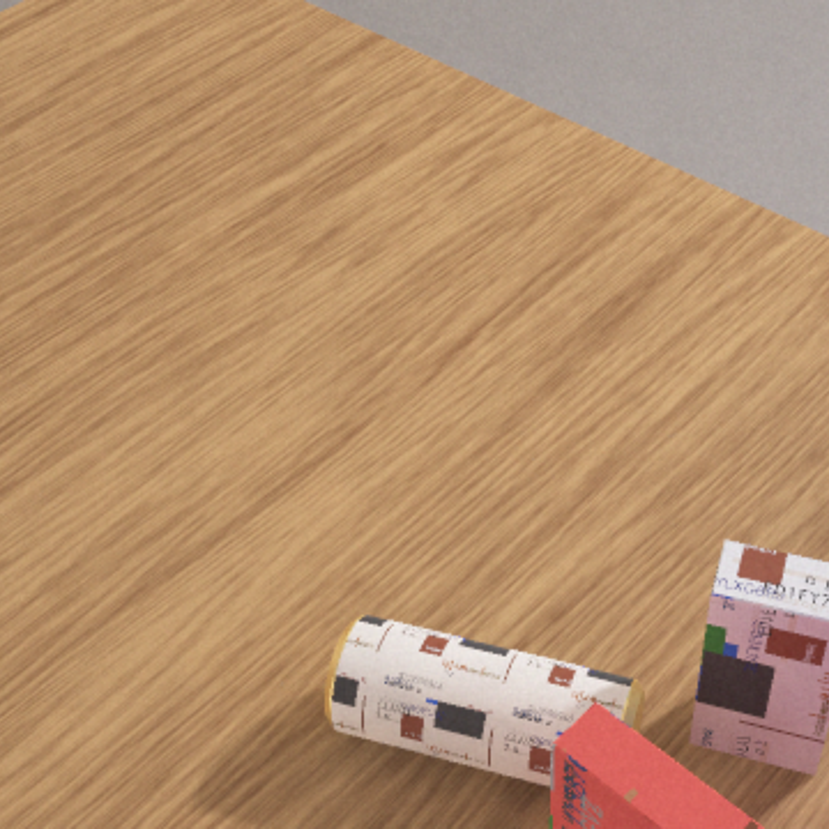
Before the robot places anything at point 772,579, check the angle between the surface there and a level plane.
0 degrees
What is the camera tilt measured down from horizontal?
45 degrees
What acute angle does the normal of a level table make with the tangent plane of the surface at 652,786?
90 degrees
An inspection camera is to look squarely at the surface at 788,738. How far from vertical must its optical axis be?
90 degrees
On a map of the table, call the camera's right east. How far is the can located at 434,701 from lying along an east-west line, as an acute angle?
19 degrees
